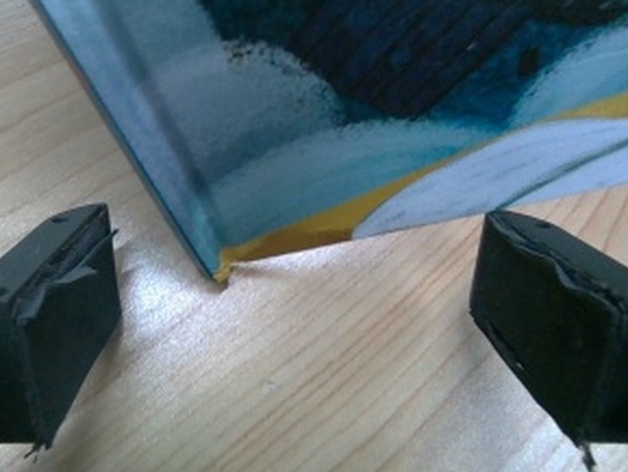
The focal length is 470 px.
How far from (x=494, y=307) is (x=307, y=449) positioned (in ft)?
0.153

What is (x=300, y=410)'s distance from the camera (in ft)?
0.323

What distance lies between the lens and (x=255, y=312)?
0.104m

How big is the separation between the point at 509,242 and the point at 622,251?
0.059 metres

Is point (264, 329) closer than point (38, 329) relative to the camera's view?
No

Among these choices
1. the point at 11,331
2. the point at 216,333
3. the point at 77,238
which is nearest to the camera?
the point at 11,331

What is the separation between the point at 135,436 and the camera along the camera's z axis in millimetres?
89

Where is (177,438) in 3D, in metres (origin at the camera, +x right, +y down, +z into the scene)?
(-0.027, 0.040, 0.091)

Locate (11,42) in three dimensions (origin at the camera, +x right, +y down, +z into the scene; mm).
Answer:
(-78, -50, 114)

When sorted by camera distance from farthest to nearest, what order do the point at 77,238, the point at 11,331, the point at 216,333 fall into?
1. the point at 216,333
2. the point at 77,238
3. the point at 11,331

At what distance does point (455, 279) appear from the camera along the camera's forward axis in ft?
0.384

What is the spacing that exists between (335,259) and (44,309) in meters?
0.066

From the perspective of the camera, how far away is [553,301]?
0.260 ft

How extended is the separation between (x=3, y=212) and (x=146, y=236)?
3.2 centimetres

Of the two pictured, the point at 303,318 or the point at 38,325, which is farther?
the point at 303,318

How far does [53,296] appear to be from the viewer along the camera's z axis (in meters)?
0.065

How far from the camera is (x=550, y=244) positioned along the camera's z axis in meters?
0.085

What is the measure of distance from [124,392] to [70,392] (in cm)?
2.3

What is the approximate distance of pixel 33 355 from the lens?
60mm

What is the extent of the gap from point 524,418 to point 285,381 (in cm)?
5.4

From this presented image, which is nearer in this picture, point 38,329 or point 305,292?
point 38,329

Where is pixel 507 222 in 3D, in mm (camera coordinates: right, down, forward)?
(37, -2, 94)

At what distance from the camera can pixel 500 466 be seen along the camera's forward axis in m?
0.104
